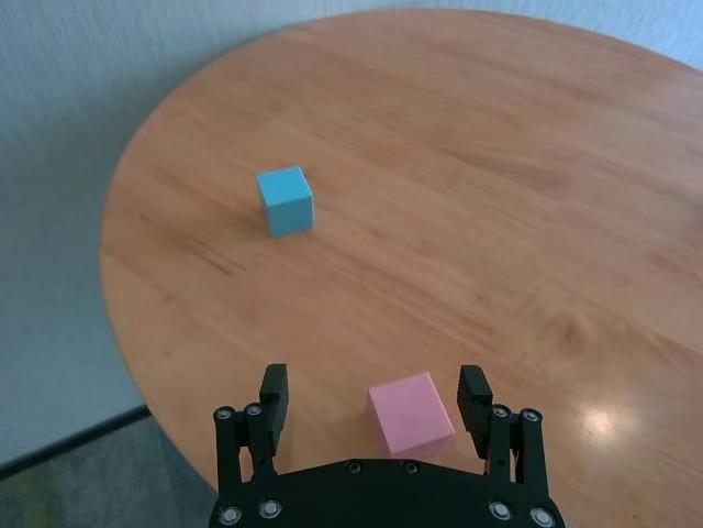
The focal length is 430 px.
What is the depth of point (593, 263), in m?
0.28
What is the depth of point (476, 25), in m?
0.50
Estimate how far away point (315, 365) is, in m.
0.23
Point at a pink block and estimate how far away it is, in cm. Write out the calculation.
Position in the image: (406, 407)
Endpoints: (381, 430), (441, 403)
Size in the image = √((441 - 381)² + (430 - 403)²) = 66 px
True size ≈ 2.9 cm
Depth = focal length × true size / size in the image = 430 × 2.9 / 66 = 18.9 cm
